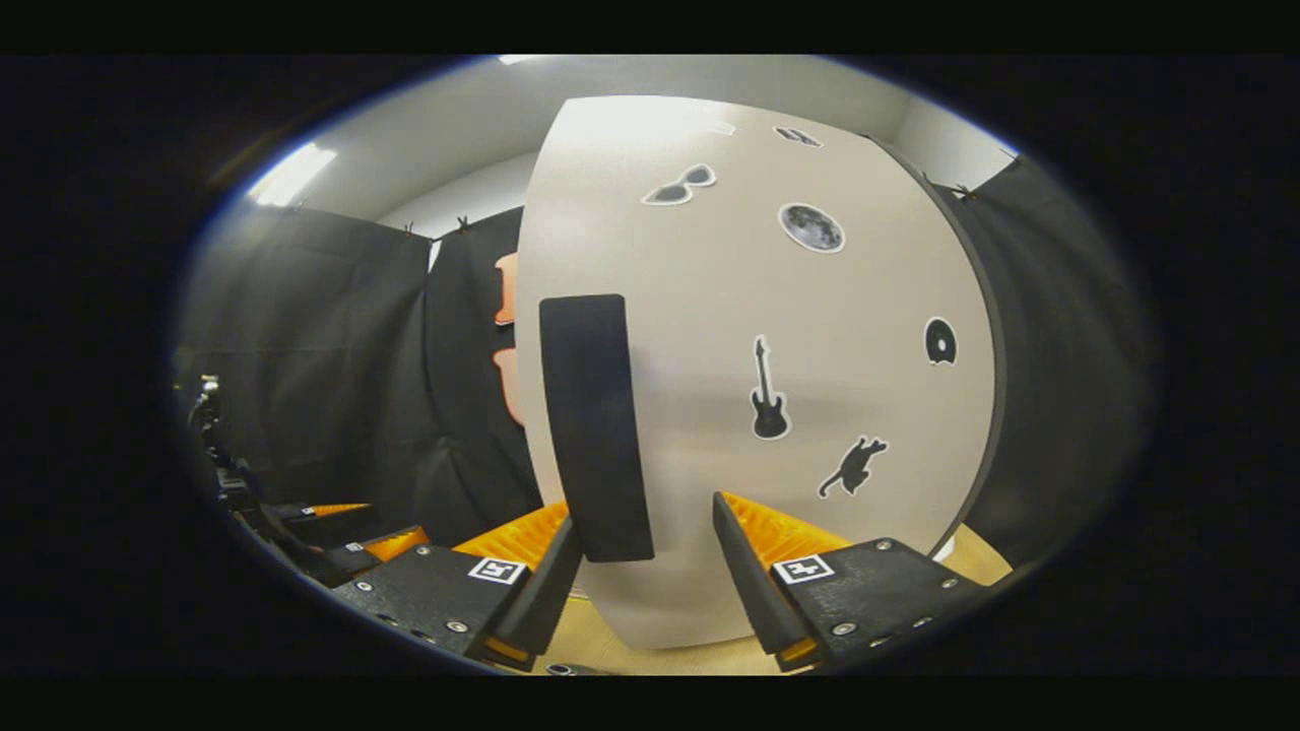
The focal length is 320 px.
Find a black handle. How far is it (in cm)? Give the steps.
Location: (594, 426)
Opposite edges: (552, 434), (635, 425)
Apparent span = √((635 − 552)² + (434 − 425)²) = 83 px
Physical span ≈ 3.2 cm
Distance = focal length × physical span ÷ apparent span = 320 × 3.2 ÷ 83 = 12.3 cm
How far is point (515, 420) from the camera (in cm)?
90.6
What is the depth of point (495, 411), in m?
0.871
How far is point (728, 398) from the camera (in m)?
0.152
